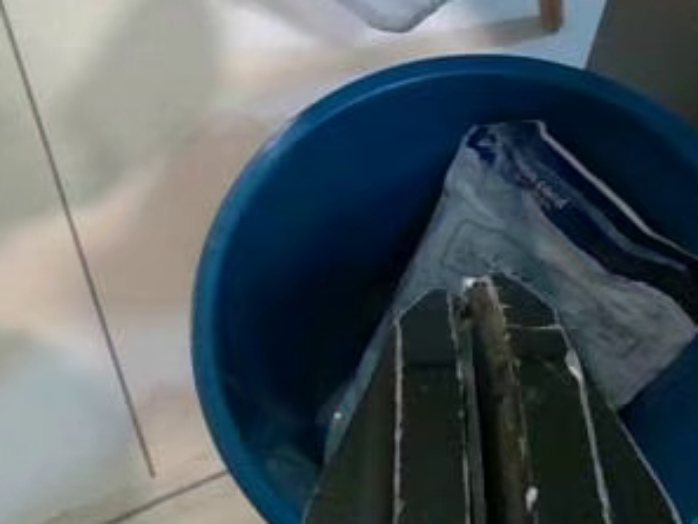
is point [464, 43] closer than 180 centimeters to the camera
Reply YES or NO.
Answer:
YES
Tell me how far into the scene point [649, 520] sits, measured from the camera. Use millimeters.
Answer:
70 millimeters
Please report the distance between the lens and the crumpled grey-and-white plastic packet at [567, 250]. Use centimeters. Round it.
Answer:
58 centimeters
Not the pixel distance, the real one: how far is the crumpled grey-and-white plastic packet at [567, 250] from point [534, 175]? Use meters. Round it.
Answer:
0.05 meters
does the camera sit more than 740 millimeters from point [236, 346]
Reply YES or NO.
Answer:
NO
